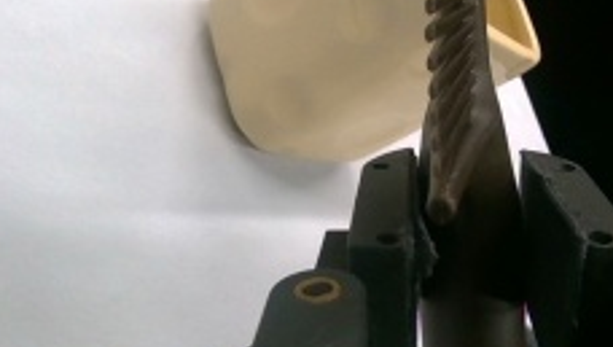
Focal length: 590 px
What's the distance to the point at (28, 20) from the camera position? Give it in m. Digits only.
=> 0.210
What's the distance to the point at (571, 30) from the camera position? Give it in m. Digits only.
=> 1.182
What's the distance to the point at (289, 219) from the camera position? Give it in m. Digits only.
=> 0.255
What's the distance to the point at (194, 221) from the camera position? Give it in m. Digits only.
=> 0.221
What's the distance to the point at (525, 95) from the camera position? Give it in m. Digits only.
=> 0.559
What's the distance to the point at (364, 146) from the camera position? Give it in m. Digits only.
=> 0.269
